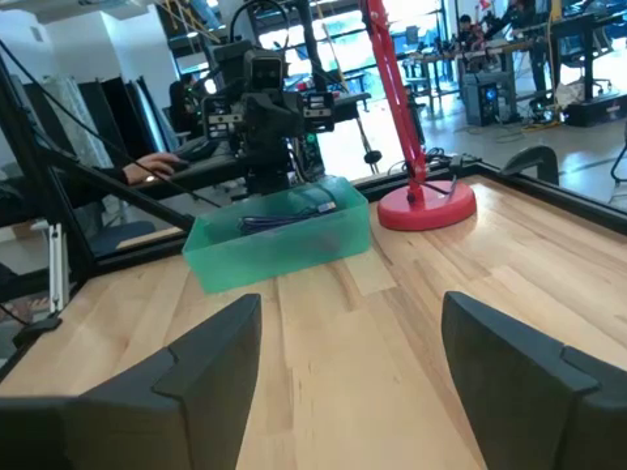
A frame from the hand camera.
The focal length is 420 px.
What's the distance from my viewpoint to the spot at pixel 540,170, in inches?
27.0 in
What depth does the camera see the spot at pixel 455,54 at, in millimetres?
4768 mm
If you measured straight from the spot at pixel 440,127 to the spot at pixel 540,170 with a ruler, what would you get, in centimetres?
508.7 cm
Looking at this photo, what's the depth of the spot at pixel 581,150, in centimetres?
345.6 cm
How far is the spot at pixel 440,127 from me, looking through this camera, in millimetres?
5447 mm
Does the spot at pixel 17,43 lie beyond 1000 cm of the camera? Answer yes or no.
no
